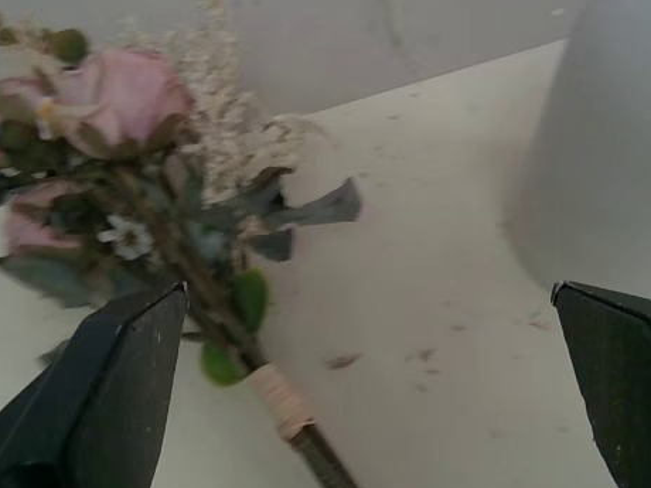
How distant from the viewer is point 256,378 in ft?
0.63

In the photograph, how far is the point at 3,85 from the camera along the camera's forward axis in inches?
7.60

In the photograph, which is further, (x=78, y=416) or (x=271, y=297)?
(x=271, y=297)

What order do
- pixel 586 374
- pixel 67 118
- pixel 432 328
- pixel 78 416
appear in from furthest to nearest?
1. pixel 432 328
2. pixel 67 118
3. pixel 586 374
4. pixel 78 416

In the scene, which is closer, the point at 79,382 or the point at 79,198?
the point at 79,382

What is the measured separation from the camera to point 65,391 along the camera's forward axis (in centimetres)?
6.4

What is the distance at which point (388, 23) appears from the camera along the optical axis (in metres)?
0.33

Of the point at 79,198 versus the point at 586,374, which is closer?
the point at 586,374

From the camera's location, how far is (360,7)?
1.090ft

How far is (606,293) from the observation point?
0.09m

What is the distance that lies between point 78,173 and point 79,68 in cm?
3.6

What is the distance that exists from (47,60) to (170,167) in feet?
0.21

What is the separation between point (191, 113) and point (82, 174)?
0.146 ft

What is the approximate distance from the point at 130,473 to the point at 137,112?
0.14m

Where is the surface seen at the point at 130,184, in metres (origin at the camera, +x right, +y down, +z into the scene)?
(-0.067, -0.020, 0.193)

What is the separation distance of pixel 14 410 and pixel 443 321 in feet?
0.61

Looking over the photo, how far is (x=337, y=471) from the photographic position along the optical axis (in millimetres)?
171

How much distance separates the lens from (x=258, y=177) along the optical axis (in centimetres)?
19.6

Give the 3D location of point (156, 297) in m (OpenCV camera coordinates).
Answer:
(-0.027, 0.009, 0.090)

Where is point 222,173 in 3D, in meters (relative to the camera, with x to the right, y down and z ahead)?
(-0.036, -0.025, 0.199)

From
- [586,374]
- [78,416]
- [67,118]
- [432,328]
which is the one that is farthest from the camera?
[432,328]

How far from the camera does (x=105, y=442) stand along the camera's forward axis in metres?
0.07

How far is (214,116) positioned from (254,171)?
3.3 cm
